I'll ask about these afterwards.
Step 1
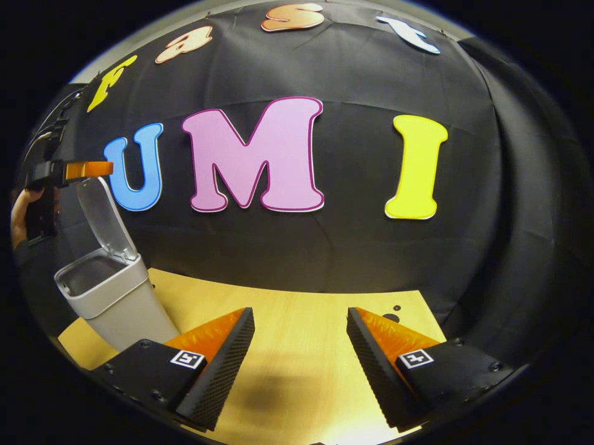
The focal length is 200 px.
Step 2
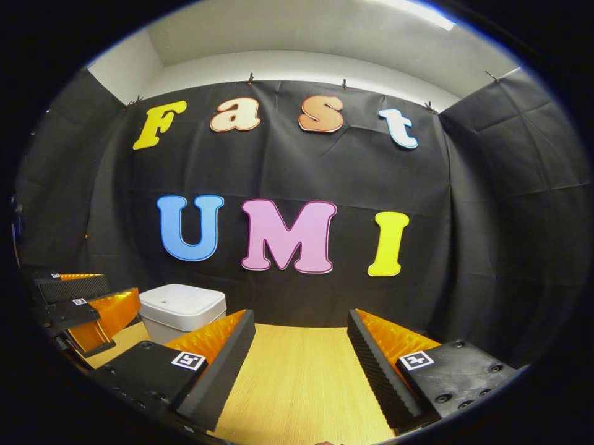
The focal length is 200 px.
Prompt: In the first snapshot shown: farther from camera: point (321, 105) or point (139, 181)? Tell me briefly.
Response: Point (139, 181) is deeper.

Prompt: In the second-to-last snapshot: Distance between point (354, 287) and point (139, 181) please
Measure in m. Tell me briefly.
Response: Close to 0.788 m.

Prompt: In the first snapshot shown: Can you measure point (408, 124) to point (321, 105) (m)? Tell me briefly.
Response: It comes to 0.210 m.

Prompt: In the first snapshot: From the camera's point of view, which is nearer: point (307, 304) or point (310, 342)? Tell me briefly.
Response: Point (310, 342) is closer to the camera.

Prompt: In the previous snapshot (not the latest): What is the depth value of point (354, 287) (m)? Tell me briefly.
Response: It's about 0.569 m away.

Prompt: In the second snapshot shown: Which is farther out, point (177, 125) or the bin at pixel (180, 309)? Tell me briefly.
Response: Farther: point (177, 125)

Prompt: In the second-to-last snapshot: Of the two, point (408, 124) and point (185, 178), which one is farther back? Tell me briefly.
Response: It would be point (185, 178).

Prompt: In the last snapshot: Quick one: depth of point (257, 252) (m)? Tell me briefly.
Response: 0.734 m or so.

